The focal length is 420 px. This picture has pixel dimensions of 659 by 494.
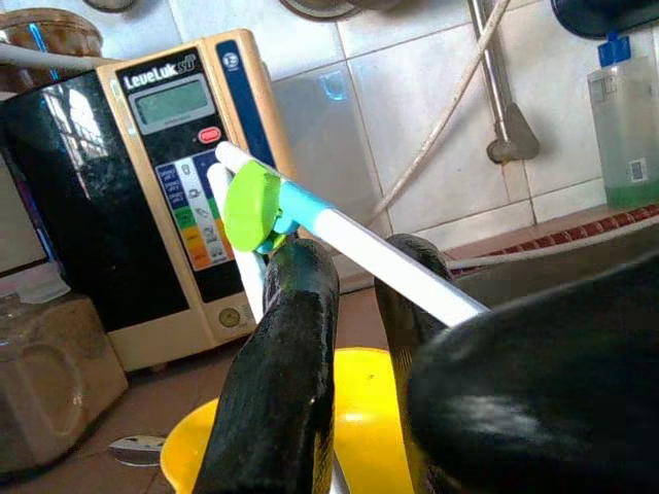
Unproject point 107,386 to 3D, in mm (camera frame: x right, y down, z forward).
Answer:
(-188, 118, 348)

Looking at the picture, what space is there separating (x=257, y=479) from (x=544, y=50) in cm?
60.3

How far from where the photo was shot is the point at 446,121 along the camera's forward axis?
0.492 m

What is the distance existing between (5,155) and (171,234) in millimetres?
152

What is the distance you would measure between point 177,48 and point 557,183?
47.3 cm

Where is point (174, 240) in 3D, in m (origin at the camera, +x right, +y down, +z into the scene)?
(-0.139, -0.005, 0.368)

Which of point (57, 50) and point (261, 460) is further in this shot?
point (57, 50)

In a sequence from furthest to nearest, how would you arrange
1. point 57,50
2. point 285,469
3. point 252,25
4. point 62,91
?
point 252,25 → point 57,50 → point 62,91 → point 285,469

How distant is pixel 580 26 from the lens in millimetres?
508

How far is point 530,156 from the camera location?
47.4 cm

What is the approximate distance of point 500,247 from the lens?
498 mm

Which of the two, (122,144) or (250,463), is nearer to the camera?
(250,463)

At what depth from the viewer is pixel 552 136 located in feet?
1.754

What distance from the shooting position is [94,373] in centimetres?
33.8

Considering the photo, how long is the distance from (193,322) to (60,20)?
315 millimetres

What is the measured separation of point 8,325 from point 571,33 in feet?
2.151

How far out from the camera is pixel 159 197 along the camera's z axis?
363 mm

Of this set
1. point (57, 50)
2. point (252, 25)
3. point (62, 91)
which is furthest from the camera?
point (252, 25)

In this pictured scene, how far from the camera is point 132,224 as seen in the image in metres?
0.365

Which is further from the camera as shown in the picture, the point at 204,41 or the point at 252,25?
the point at 252,25

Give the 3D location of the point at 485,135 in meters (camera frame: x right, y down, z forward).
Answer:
(0.194, -0.140, 0.530)

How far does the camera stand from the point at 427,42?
20.34 inches

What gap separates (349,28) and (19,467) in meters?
0.534
